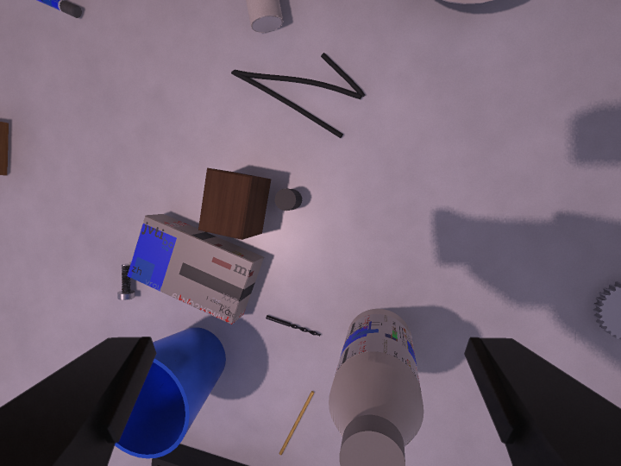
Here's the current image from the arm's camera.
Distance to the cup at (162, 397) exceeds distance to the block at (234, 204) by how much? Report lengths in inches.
1.8 inches

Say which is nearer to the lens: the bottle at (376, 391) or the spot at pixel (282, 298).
The bottle at (376, 391)

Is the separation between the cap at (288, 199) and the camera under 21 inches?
Yes

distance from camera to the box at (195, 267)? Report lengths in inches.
12.4 inches

